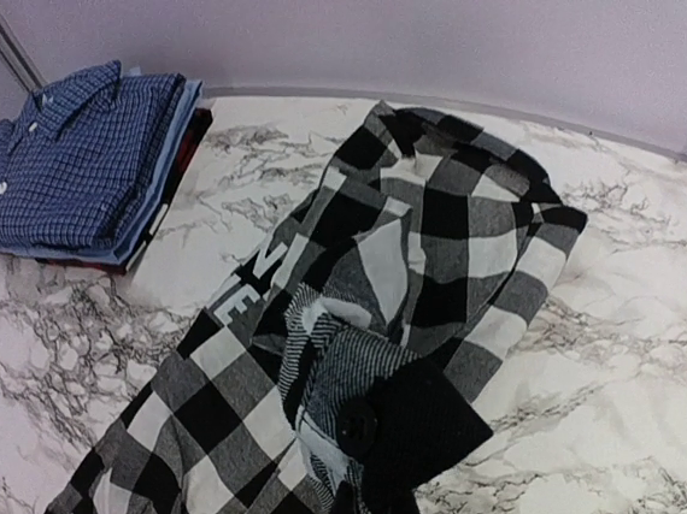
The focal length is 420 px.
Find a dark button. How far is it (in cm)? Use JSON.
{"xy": [356, 426], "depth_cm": 8.5}
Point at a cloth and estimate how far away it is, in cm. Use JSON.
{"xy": [203, 484], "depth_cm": 24.6}
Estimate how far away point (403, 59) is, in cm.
39.3
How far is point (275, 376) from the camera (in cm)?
28.1
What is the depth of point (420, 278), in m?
0.306
